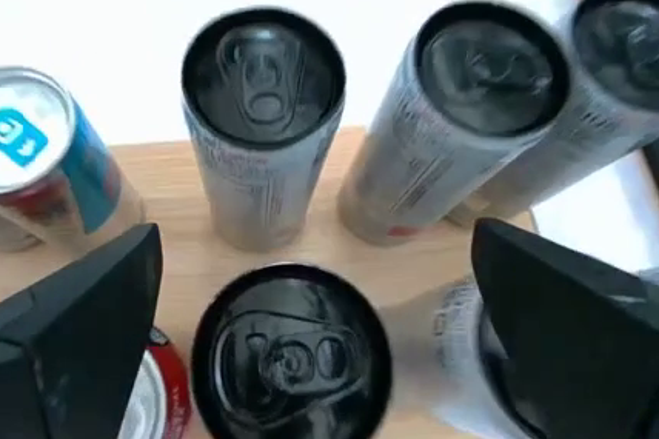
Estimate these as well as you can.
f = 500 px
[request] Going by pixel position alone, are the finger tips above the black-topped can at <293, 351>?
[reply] yes
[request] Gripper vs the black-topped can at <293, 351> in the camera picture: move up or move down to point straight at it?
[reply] down
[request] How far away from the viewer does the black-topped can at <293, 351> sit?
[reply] 14.0 cm
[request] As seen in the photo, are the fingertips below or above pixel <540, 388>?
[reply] above
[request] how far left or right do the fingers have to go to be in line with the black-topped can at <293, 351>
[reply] left: 0.3 cm
